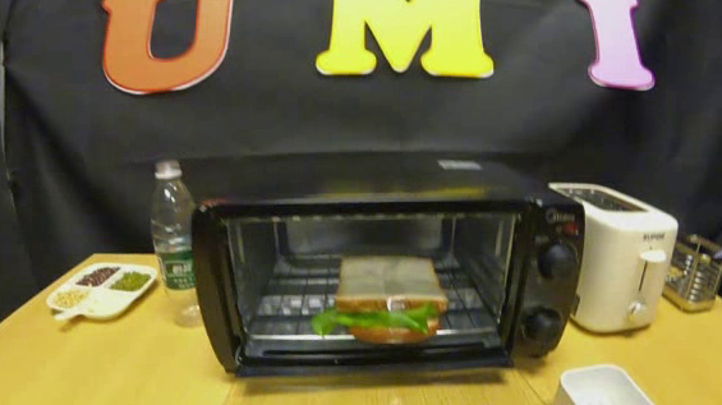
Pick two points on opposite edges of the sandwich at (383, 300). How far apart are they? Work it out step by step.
Physical size ≈ 10.1 cm
Endpoints: (334, 300), (446, 300)
Size in pixels = 446 - 334 = 112 px
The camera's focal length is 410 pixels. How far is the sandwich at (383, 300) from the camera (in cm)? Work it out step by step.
Distance = focal length * physical size / size in pixels = 410 * 10.1 / 112 = 37.0 cm
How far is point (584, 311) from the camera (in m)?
0.45
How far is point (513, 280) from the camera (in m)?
0.35
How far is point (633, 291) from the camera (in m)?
0.42
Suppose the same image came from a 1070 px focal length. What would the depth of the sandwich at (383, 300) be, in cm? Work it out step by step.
Distance = focal length * physical size / size in pixels = 1070 * 10.1 / 112 = 96.5 cm
